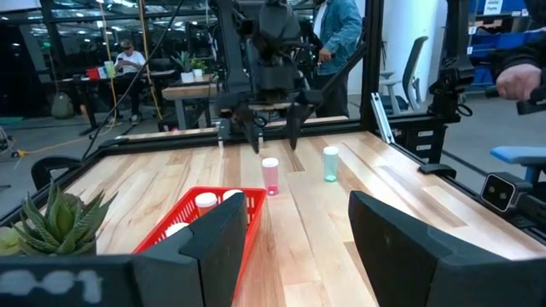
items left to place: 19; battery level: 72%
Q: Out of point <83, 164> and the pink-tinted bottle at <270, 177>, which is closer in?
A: pink-tinted bottle at <270, 177>
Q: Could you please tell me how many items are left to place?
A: 19 items
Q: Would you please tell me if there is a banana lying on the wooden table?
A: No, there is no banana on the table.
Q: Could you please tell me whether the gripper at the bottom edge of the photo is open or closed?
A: The gripper is open, with a clear gap between its two jaws.
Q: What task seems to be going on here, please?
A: The robot seems to be sorting small bottles into a container on the table.
